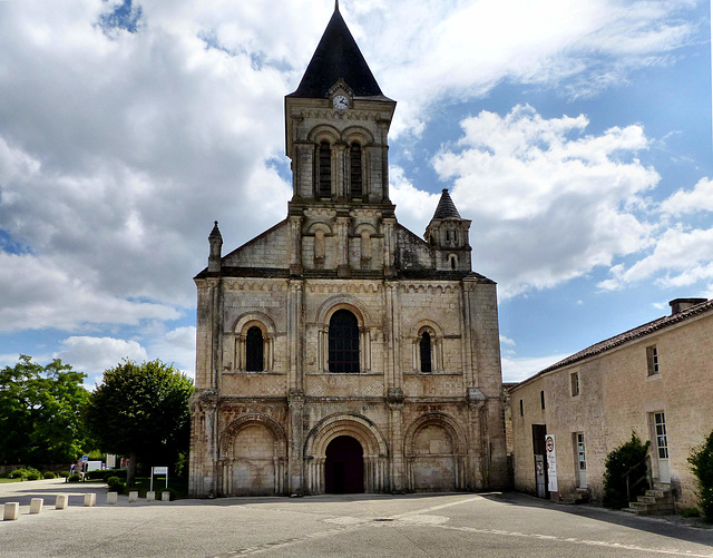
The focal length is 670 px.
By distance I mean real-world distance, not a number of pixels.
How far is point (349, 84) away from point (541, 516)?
27.0 m

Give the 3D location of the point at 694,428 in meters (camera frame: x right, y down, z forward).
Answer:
(9.68, 4.27, 19.08)

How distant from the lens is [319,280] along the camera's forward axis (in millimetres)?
34938

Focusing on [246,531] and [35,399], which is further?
[35,399]

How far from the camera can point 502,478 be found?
33.6m

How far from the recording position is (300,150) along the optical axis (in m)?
37.3

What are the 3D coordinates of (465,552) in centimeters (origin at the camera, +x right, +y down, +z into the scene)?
(237, 598, 1455)

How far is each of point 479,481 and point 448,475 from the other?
5.19 ft

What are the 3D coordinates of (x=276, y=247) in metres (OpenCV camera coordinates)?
(-4.25, -1.67, 35.59)

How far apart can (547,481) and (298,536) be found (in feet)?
50.1

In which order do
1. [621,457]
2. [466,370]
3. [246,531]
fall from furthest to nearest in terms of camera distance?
[466,370], [621,457], [246,531]

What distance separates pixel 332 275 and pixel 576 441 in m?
14.7

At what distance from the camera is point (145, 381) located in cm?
4022

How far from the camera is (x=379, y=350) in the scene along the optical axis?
3447 centimetres

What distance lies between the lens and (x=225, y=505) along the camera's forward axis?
92.5ft

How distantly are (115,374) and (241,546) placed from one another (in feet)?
89.5

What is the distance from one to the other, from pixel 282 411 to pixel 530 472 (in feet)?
40.2

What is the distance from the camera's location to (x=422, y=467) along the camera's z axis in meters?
33.8

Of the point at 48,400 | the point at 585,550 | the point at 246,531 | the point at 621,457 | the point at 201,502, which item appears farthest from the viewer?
the point at 48,400

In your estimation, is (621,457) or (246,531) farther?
(621,457)

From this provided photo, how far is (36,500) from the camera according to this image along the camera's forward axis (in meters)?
23.5

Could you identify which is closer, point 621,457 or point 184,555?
point 184,555

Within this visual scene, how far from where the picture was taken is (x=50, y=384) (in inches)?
2285
